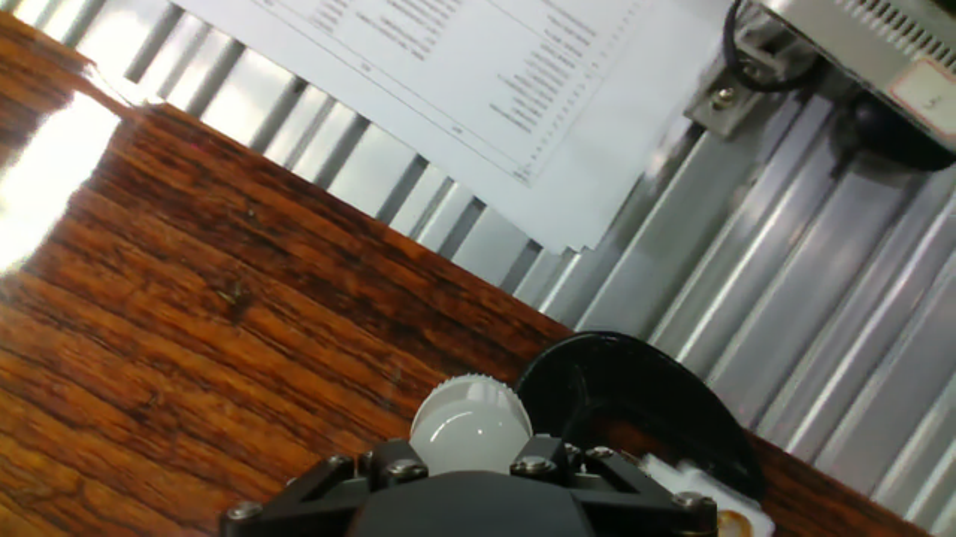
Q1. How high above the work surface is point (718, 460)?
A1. approximately 1.9 centimetres

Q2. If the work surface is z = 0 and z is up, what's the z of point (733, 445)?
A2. approximately 1.9 centimetres

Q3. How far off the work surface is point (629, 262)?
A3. approximately 0.0 centimetres

